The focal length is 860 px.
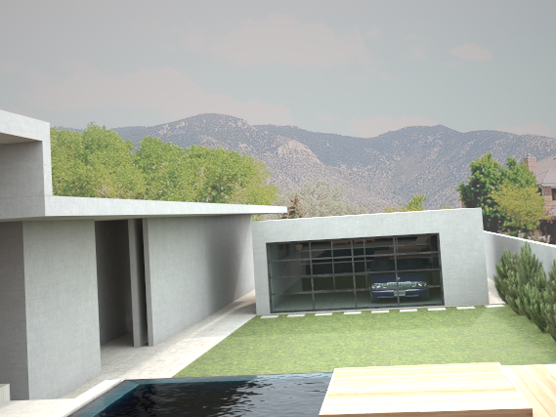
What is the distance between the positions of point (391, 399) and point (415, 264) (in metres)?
16.9

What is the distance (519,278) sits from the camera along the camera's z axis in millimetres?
20693

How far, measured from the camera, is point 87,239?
53.3 ft

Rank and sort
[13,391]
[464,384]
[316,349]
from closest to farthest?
[464,384] < [13,391] < [316,349]

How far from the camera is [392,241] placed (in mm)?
25714

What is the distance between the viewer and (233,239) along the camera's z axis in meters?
31.3

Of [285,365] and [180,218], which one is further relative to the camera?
[180,218]

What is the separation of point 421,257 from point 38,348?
14.3 m

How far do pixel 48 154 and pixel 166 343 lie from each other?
10754 millimetres

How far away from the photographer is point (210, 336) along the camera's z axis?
21506mm

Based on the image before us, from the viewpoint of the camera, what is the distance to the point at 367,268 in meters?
25.8

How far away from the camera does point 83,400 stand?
11106 millimetres

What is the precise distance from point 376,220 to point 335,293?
250 centimetres

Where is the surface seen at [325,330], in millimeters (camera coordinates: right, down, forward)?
(1172, 2982, 21465)

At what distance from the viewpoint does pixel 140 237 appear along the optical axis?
68.6 ft

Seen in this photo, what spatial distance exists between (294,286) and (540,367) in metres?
14.9

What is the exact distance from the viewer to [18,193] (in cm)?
1053

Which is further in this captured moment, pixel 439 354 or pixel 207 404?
pixel 439 354

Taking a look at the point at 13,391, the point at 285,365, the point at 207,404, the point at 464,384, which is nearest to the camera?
the point at 464,384

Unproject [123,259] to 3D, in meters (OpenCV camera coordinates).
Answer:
(-4.13, 1.35, 23.21)

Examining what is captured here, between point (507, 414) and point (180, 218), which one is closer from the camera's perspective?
point (507, 414)

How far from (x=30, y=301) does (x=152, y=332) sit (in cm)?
697

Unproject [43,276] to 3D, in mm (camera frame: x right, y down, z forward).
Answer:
(-3814, 1107, 14108)
